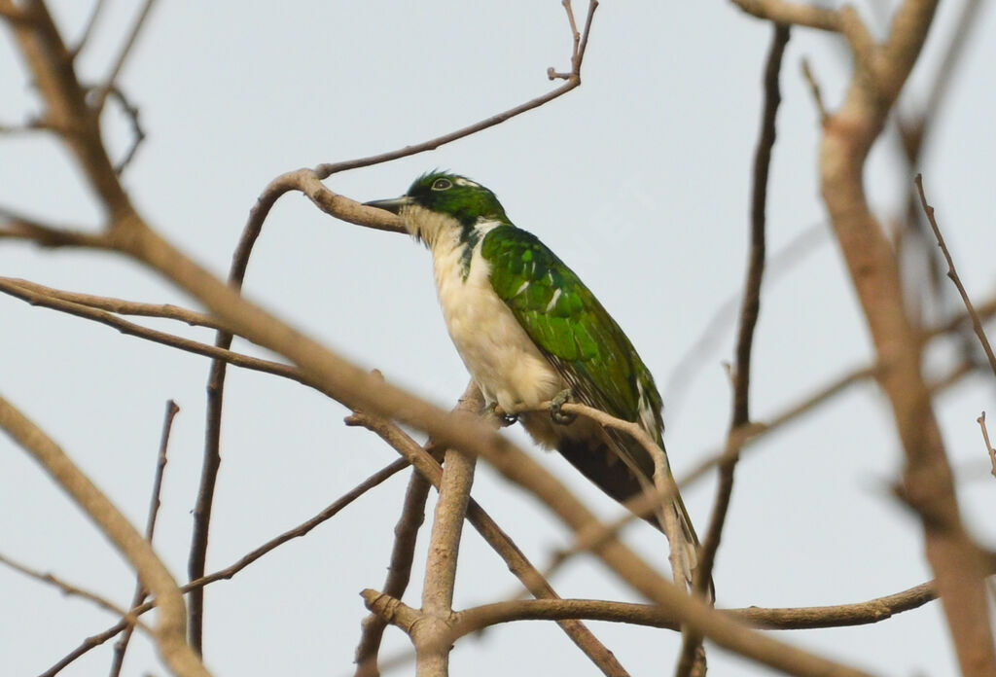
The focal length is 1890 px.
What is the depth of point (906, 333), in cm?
29.0
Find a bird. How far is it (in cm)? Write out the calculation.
Location: (538, 338)
Opposite edges: (418, 179), (696, 552)
Apparent size = sqrt((696 - 418)^2 + (552 - 179)^2) = 465 px
Actual size ≈ 15.4 cm
Distance from the camera = focal length * actual size / apparent size = 1890 * 15.4 / 465 = 62.6 cm
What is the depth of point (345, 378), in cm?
30.4
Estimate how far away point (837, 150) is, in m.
0.299
